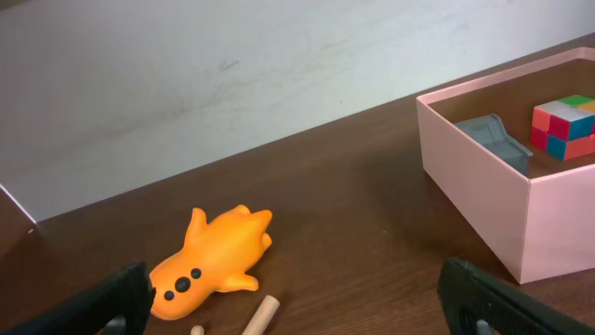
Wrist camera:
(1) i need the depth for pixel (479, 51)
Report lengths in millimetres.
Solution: 605
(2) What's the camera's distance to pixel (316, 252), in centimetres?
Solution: 33.6
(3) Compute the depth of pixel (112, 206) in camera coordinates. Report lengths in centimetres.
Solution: 60.6
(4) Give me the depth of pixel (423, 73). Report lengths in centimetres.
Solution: 61.2
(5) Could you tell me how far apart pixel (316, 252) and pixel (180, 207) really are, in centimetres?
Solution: 28.8
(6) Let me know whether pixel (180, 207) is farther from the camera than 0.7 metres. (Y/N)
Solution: N
